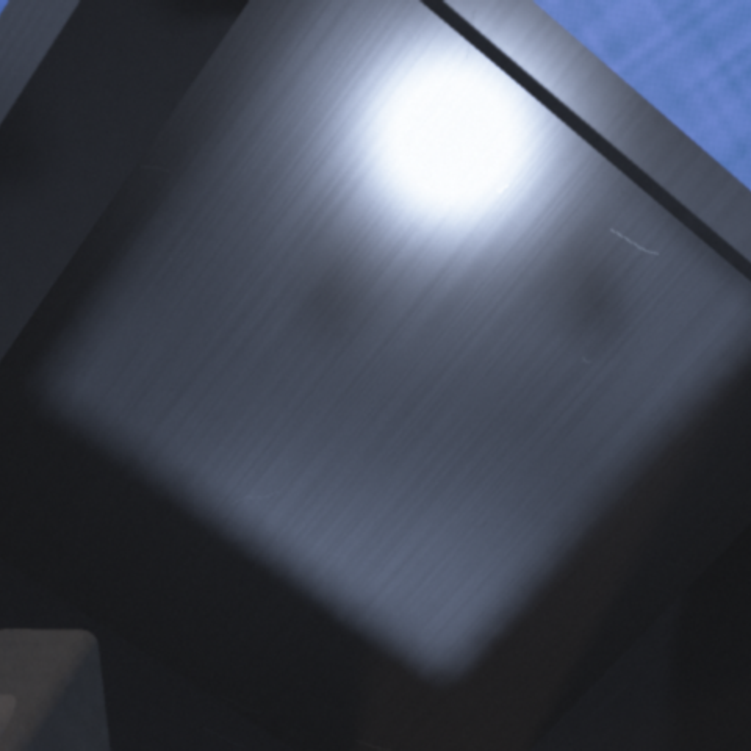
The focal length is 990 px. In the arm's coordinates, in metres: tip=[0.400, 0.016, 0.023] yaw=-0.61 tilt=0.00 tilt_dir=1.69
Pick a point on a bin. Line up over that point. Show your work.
Bin: at (423, 391)
Going straight down, the gripper lands at: (462, 409)
Error right in the image ≈ -0.007 m
Error up in the image ≈ 0.003 m
Image right, in the arm's axes = (cos(yaw), sin(yaw)) = (cos(-0.61), sin(-0.61)) = (0.820, -0.573)
Image up, in the arm's axes = (-sin(yaw), cos(yaw)) = (0.573, 0.820)
Move = error right × image right + error up × image up = -0.007 × (0.820, -0.573) + 0.003 × (0.573, 0.820) = (-0.004, 0.006) m
Goal = tip + move = (0.400, 0.016) + (-0.004, 0.006) = (0.396, 0.022) m
Distance to move = √((-0.004)² + 0.006²) = 0.007 m
Lined up before the move (within 0.02 m)? 0.007 < 0.02, so yes
